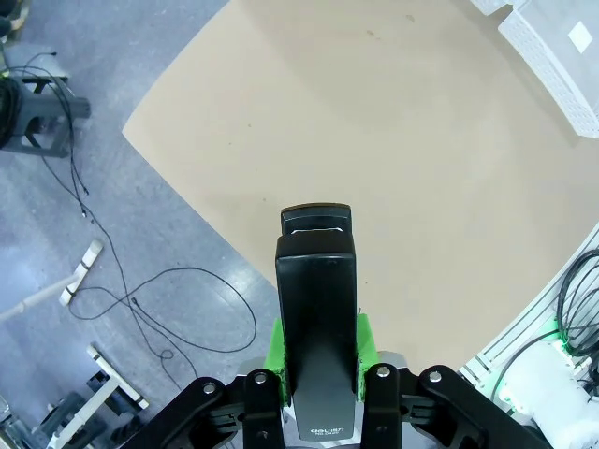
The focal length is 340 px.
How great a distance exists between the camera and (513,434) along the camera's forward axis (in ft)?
0.236

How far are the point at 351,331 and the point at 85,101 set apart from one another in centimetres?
172.5

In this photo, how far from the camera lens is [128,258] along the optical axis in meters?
1.485

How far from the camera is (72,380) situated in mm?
1864

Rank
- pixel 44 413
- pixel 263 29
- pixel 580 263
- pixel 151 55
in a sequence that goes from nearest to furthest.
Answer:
pixel 263 29
pixel 580 263
pixel 151 55
pixel 44 413

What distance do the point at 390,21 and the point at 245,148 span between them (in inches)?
9.73

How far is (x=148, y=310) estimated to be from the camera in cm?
156.1

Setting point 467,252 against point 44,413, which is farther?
point 44,413

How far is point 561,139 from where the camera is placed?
363 mm

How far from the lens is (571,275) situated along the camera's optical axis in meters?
0.545

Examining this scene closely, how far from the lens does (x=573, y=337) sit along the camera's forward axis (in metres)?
0.576

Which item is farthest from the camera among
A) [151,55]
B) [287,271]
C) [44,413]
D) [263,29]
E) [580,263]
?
[44,413]

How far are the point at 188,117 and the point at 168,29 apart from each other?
1173 millimetres

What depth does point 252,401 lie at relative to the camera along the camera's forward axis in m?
0.099

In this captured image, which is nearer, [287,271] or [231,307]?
[287,271]

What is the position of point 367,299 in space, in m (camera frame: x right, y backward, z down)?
(0.083, -0.443, 0.078)

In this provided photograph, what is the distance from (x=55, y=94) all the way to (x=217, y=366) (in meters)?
1.530

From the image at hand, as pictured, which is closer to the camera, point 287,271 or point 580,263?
point 287,271

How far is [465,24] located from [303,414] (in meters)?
0.462

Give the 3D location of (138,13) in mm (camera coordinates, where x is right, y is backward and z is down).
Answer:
(-763, -1166, -1047)

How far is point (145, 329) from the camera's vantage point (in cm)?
161.3

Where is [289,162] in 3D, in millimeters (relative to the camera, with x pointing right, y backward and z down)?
(-19, -406, -98)

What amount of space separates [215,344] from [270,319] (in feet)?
1.105
